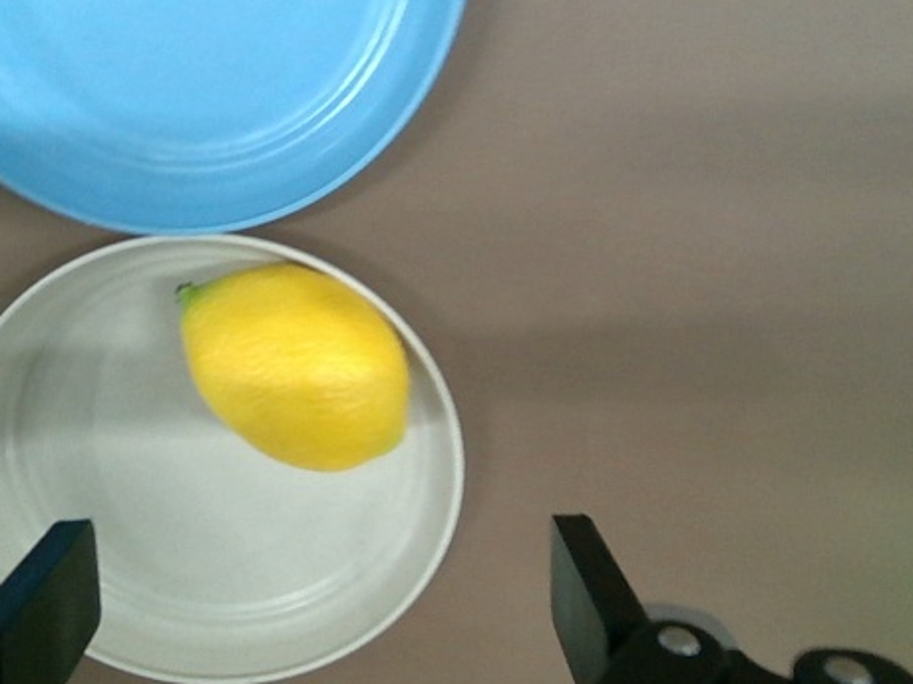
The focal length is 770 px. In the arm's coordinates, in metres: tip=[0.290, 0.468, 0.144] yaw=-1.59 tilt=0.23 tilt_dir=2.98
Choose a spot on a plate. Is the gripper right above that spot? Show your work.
Plate: pixel (203, 551)
Spot straight below the gripper: (350, 321)
Gap right in the picture ≈ -0.070 m
Gap up in the picture ≈ -0.125 m
Picture right, in the arm's axes = (cos(yaw), sin(yaw)) = (cos(-1.59), sin(-1.59)) = (-0.019, -1.000)
Picture up, in the arm's axes = (-sin(yaw), cos(yaw)) = (1.000, -0.019)
Move = gap right * picture right + gap up * picture up = -0.070 * (-0.019, -1.000) + (-0.125) * (1.000, -0.019) = (-0.124, 0.072) m
Target = tip + move = (0.290, 0.468) + (-0.124, 0.072) = (0.166, 0.540) m
Length of the move = sqrt((-0.124)^2 + 0.072^2) = 0.143 m
Lined up (within 0.02 m)? 0.143 >= 0.02, so no
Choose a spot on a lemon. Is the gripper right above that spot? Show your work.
Lemon: pixel (297, 366)
Spot straight below the gripper: (350, 321)
Gap right in the picture ≈ -0.018 m
Gap up in the picture ≈ -0.010 m
Picture right, in the arm's axes = (cos(yaw), sin(yaw)) = (cos(-1.59), sin(-1.59)) = (-0.019, -1.000)
Picture up, in the arm's axes = (-sin(yaw), cos(yaw)) = (1.000, -0.019)
Move = gap right * picture right + gap up * picture up = -0.018 * (-0.019, -1.000) + (-0.010) * (1.000, -0.019) = (-0.010, 0.018) m
Target = tip + move = (0.290, 0.468) + (-0.010, 0.018) = (0.280, 0.486) m
Length of the move = sqrt((-0.010)^2 + 0.018^2) = 0.021 m
Lined up (within 0.02 m)? 0.021 >= 0.02, so no
